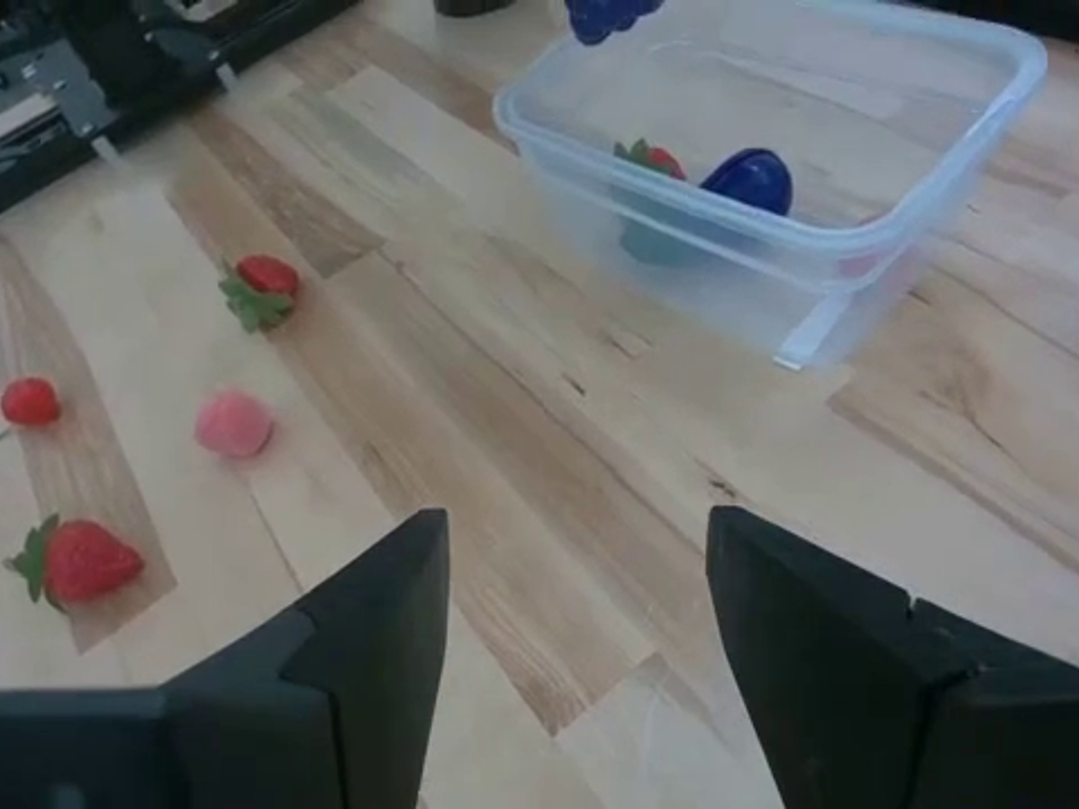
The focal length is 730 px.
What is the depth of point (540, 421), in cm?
30.7
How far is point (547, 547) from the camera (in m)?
0.272
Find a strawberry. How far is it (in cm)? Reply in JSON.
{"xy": [75, 562], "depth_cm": 29.3}
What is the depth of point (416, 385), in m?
0.336
